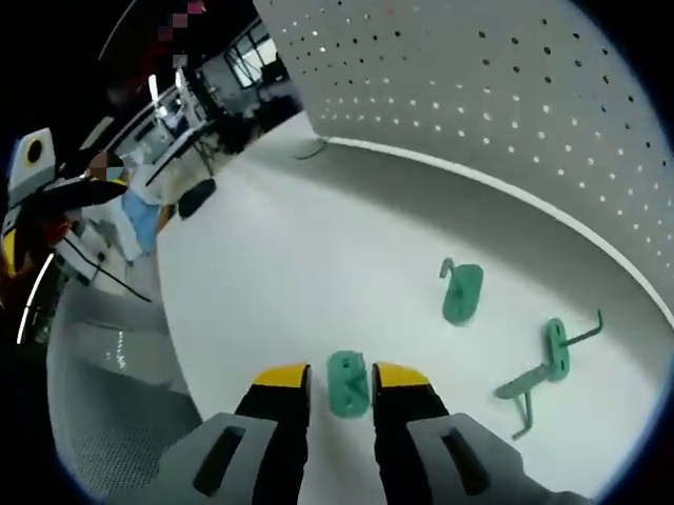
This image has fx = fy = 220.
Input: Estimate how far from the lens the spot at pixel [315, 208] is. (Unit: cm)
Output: 24 centimetres.
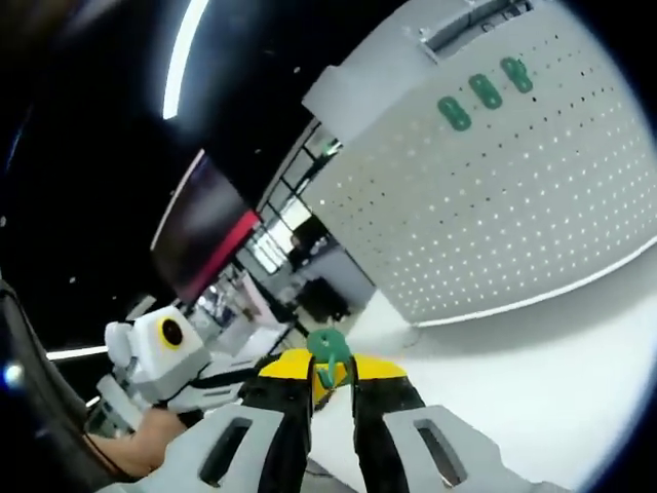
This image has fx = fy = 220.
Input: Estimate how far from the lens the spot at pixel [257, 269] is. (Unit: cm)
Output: 533 centimetres.
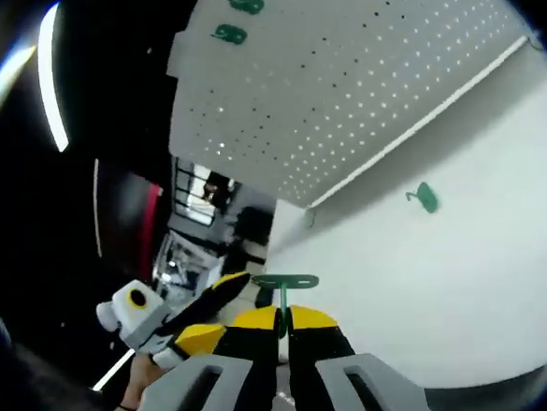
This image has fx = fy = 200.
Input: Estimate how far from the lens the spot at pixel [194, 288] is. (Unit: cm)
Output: 412 centimetres.
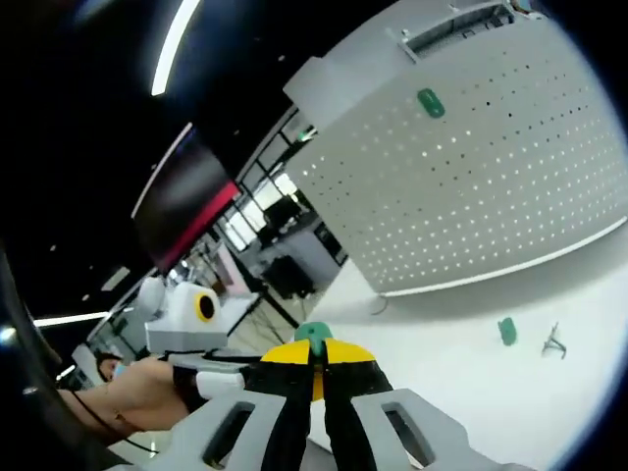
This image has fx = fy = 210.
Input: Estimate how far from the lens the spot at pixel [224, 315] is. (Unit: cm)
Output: 81 centimetres.
